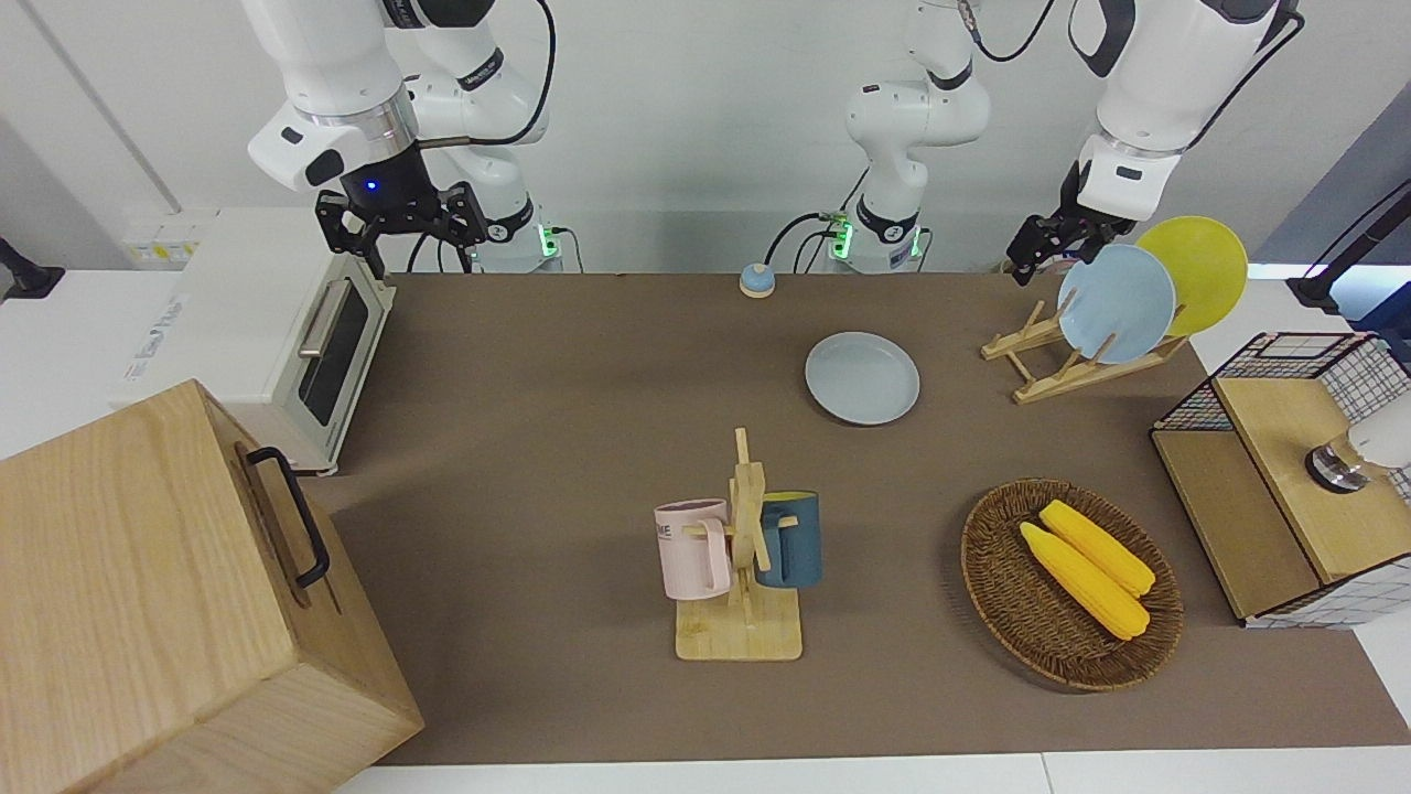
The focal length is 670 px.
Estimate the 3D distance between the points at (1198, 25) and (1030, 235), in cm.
23.9
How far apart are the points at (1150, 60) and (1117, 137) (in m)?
0.072
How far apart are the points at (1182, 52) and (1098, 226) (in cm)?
22.4
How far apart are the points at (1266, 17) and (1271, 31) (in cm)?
11.8
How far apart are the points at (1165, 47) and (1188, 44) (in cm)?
1.7
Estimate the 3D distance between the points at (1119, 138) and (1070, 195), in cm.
8.8
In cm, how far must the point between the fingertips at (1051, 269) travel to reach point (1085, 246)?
4.7
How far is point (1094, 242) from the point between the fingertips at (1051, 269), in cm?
5.4
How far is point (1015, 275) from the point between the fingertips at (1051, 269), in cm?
5.6
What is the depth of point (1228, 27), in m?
0.517
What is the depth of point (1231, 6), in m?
0.512
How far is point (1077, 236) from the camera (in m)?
0.734
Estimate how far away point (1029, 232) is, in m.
0.735
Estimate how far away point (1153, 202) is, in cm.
61.4
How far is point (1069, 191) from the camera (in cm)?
70.2
